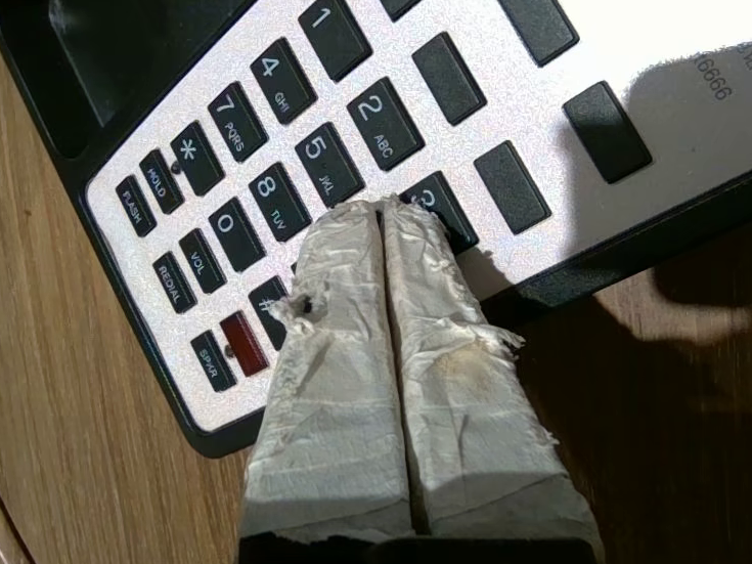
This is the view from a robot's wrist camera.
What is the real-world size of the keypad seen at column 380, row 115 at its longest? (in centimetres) 1.4
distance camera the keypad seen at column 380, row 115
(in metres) 0.122
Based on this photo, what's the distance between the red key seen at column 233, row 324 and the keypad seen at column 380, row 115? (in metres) 0.061
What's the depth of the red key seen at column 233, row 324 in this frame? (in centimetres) 15.5
